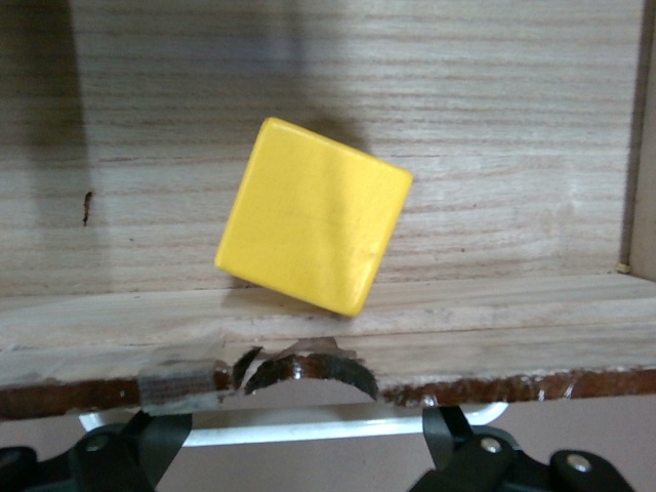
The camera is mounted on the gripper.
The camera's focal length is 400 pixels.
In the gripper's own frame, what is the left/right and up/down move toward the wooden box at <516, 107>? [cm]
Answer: Move 9.0 centimeters to the right and 12.3 centimeters up.
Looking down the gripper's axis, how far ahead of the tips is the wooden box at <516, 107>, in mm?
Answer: Around 16 millimeters forward.
